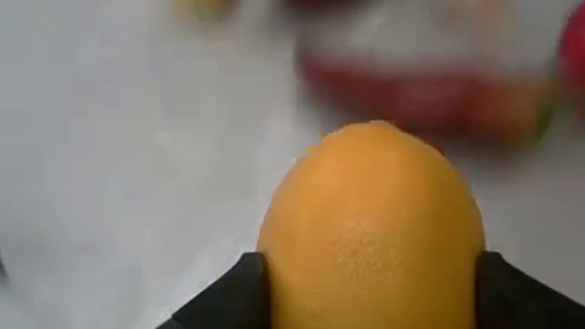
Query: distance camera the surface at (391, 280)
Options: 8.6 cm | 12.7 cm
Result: 8.6 cm
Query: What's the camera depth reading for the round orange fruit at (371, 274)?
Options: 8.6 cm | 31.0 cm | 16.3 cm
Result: 8.6 cm
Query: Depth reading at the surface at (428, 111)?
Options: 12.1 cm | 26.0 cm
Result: 26.0 cm
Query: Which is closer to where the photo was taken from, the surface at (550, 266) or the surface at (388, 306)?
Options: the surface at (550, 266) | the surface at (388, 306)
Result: the surface at (388, 306)
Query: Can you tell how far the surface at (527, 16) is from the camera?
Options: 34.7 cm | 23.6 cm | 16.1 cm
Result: 34.7 cm
